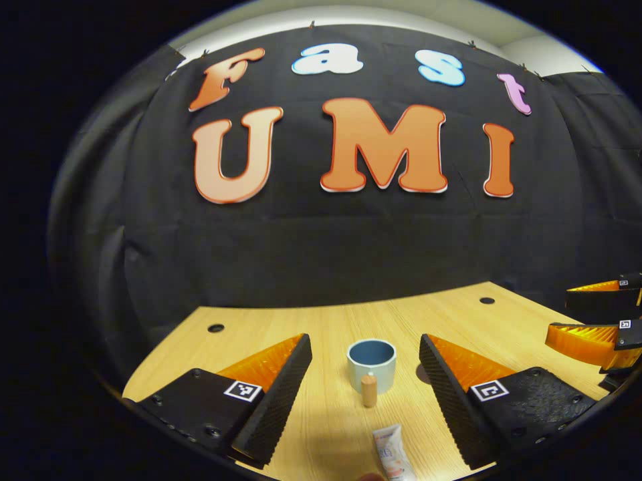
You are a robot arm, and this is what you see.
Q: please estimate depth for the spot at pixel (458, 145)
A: Approximately 52.4 centimeters.
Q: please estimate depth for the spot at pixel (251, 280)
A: Approximately 65.9 centimeters.
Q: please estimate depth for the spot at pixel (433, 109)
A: Approximately 50.0 centimeters.
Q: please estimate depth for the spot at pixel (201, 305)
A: Approximately 69.3 centimeters.
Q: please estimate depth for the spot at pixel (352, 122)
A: Approximately 53.7 centimeters.
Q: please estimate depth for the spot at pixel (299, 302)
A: Approximately 65.7 centimeters.
